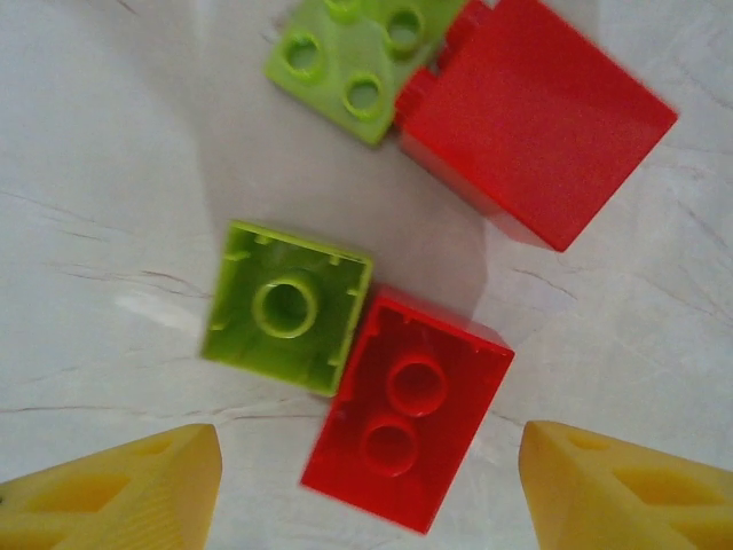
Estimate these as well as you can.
the upturned green lego at (288, 307) distance from lens	11.3 centimetres
viewer distance to the upturned red lego at (407, 414)	10.1 centimetres
the spot at (83, 56) depth estimate	11.3 centimetres
the spot at (196, 190) range from camera	11.7 centimetres
the spot at (402, 432) depth estimate	10.4 centimetres
the spot at (28, 413) camera distance	12.9 centimetres
which nearer the spot at (497, 185) vs the spot at (136, 194)	the spot at (497, 185)
measured depth of the spot at (652, 397)	11.8 centimetres
